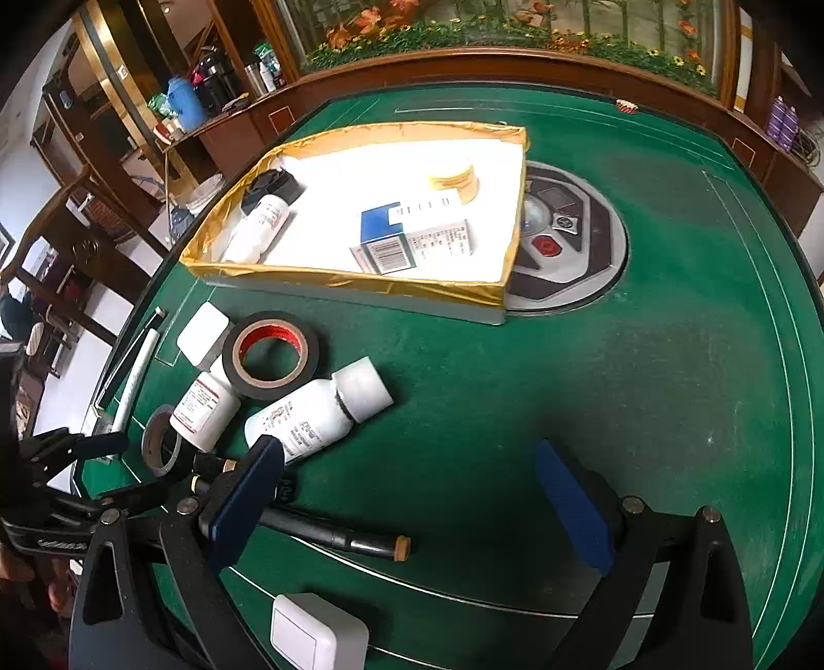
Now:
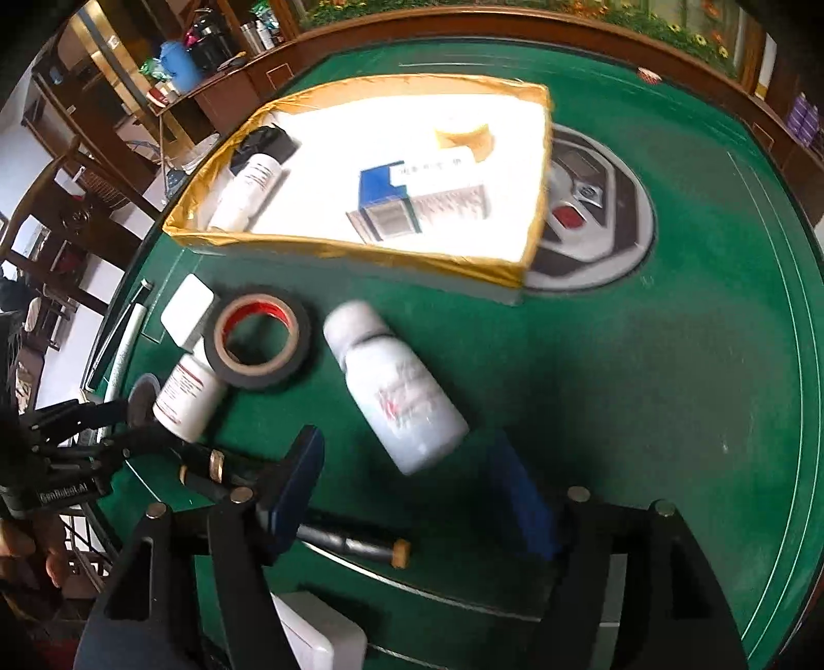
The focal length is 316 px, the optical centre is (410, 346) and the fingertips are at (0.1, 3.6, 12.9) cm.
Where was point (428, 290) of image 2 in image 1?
[422, 316]
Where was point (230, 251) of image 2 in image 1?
[244, 282]
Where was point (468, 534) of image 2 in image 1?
[467, 531]
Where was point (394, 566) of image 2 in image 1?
[397, 559]
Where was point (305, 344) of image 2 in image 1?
[314, 363]
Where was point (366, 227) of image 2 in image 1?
[367, 261]
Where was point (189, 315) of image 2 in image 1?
[205, 339]
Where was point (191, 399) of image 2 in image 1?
[208, 410]
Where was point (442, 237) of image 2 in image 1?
[433, 269]
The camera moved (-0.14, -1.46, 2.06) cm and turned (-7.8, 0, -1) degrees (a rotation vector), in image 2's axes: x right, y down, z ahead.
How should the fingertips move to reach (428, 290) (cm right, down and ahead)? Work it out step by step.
Match in image 1: (422, 316)
Lens distortion: small
Without the rotation = (422, 316) rotated by (7.8, 0, 1) degrees = (423, 272)
Parallax in y = 272 - 290 = -18 px
Pixels from centre = 272 - 346 = -74 px
Depth = (focal length · move down - pixels from centre · move ahead) / parallax = (316 · (-1.46) - (-74) · 2.06) / (-18) = (-461.36 - (-152.44)) / (-18) = -308.92 / (-18) = 17.2 cm
Right of the camera = (x - centre x) · depth / focal length = (428 - 410) · 17.2 / 316 = 1.0 cm
Down from the camera = (y - centre y) · depth / focal length = (290 - 346) · 17.2 / 316 = -3.0 cm
From the fingertips = (right, down, depth) - fingertips = (1.0, -3.0, 17.2) - (0.1, 3.6, 12.9) = (0.9, -6.6, 4.3) cm
If I closed now, would that point be between the fingertips? no
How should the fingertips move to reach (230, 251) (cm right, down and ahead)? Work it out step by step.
Match in image 1: (244, 282)
Lens distortion: too large to triangulate
Estimated depth ≈ 21.2 cm
Right of the camera ≈ -14.1 cm
Down from the camera ≈ -7.5 cm
From the fingertips = (right, down, depth) - fingertips = (-14.1, -7.5, 21.2) - (0.1, 3.6, 12.9) = (-14.2, -11.1, 8.3) cm
If I closed now, would that point be between the fingertips? no
